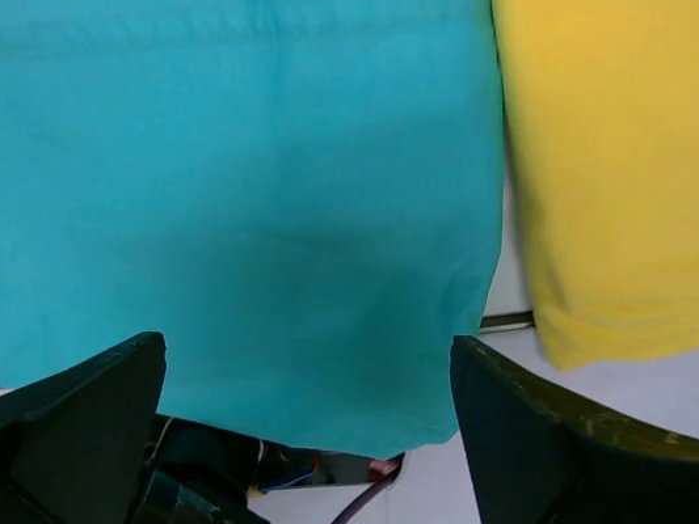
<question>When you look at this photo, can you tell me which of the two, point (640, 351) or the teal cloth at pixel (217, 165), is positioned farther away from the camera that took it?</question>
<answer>point (640, 351)</answer>
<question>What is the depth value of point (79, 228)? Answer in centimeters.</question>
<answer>25.4</answer>
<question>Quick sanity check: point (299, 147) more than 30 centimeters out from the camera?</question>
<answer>No</answer>
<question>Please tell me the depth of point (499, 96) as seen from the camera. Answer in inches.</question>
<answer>8.7</answer>
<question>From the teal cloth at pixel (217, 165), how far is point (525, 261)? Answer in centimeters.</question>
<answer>16.6</answer>
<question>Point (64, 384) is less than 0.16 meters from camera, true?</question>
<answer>Yes</answer>
